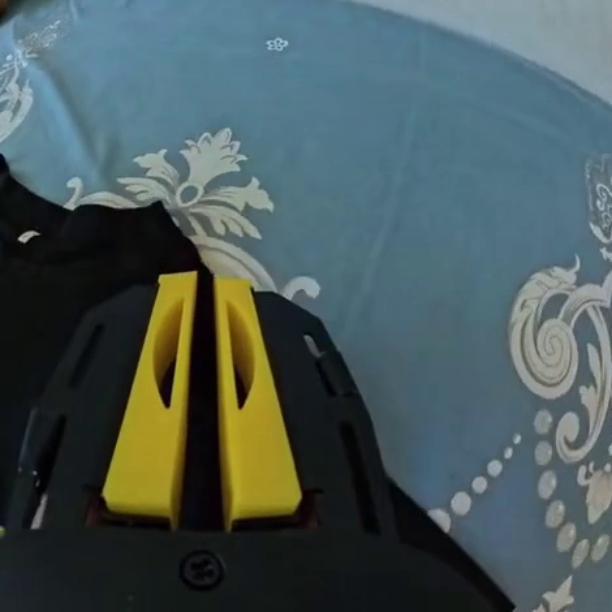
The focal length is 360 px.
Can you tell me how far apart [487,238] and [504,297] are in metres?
0.049

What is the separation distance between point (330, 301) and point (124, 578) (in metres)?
0.234

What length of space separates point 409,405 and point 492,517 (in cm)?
10.5

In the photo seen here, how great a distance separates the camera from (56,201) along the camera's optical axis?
0.919ft

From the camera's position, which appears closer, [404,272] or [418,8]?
[404,272]

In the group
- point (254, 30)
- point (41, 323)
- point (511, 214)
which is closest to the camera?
point (41, 323)

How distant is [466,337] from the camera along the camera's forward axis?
0.858 ft

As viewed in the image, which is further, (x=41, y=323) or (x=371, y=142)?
(x=371, y=142)

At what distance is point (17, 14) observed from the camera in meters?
0.400

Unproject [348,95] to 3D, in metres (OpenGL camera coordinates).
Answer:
(0.050, 0.200, -0.323)

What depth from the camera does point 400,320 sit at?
0.865 feet

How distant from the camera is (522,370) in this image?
0.256 metres

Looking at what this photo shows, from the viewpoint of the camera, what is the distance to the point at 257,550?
0.162ft

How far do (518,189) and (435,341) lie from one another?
0.169 m

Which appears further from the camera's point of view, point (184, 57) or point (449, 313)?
point (184, 57)

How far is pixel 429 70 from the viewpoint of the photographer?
0.341 m

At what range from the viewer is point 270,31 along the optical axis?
0.353 metres

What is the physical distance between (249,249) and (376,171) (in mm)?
128

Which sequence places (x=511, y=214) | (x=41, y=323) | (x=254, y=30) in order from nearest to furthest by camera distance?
(x=41, y=323), (x=511, y=214), (x=254, y=30)

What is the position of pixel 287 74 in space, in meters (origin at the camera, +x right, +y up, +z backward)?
(-0.008, 0.233, -0.330)

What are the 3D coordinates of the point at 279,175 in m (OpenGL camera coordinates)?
(-0.019, 0.109, -0.295)

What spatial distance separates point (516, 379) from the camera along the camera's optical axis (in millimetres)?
254

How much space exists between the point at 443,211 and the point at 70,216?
12.58 inches
